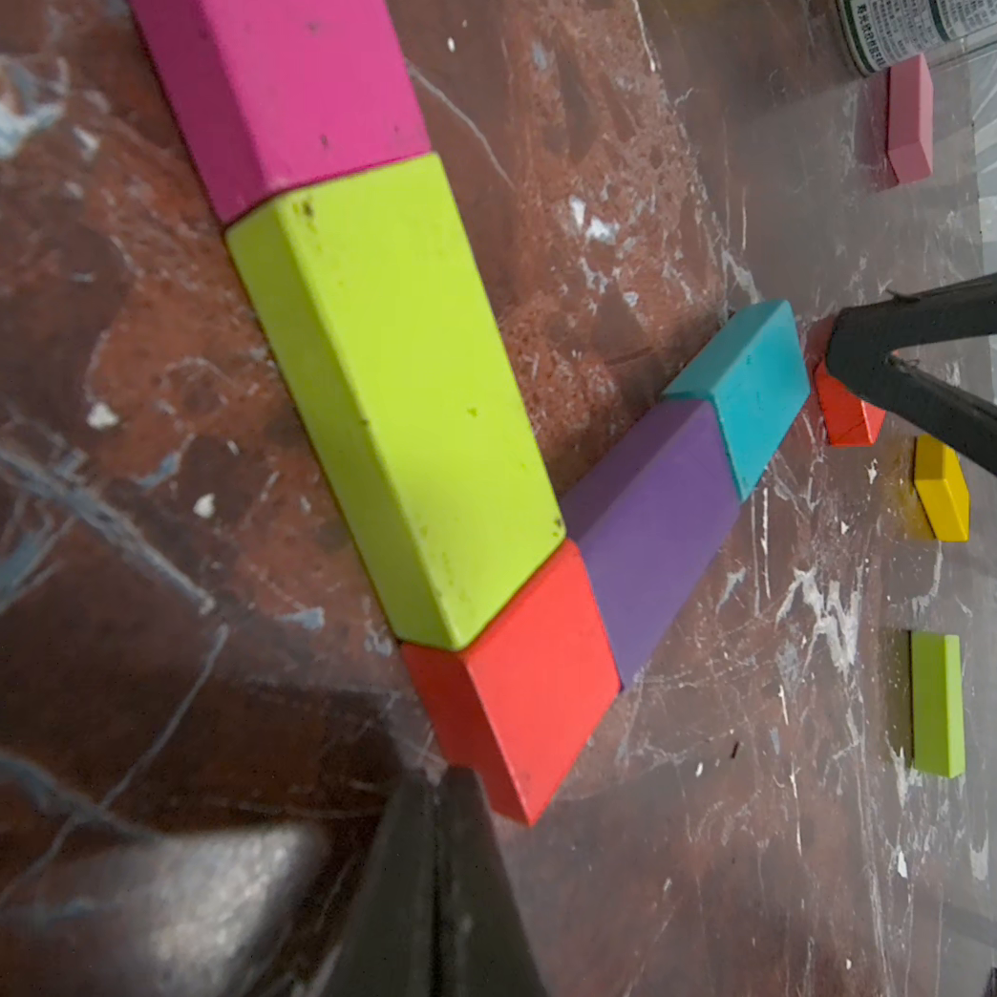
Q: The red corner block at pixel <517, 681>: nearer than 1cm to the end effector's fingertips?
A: no
